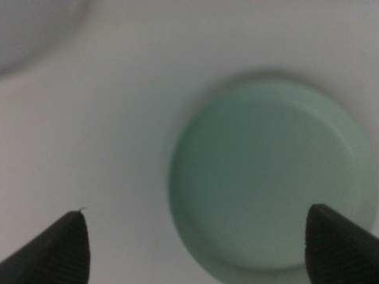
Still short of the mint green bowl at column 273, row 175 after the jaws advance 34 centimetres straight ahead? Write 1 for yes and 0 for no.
0
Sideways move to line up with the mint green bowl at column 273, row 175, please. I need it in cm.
7.4 centimetres right, more or less.
